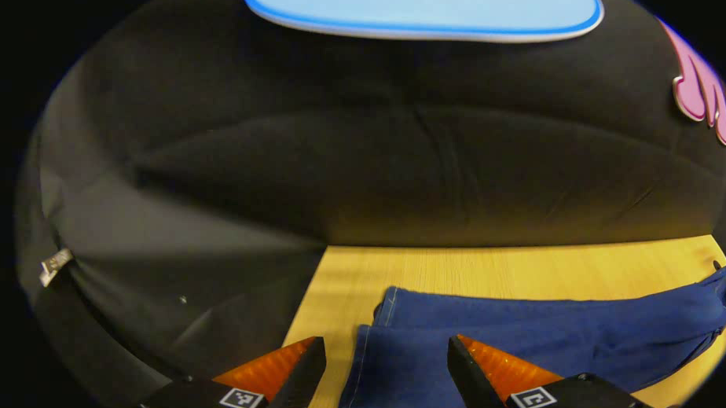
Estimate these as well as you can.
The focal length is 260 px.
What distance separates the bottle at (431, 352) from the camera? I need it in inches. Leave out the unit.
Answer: Not in view
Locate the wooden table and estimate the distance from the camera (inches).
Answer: (515, 271), 13.5in
